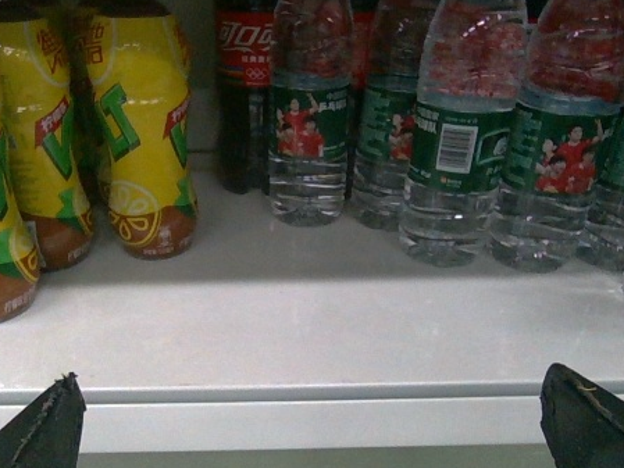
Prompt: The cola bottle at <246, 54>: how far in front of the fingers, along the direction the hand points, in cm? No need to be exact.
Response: 41 cm

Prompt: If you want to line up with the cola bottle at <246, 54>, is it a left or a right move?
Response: left

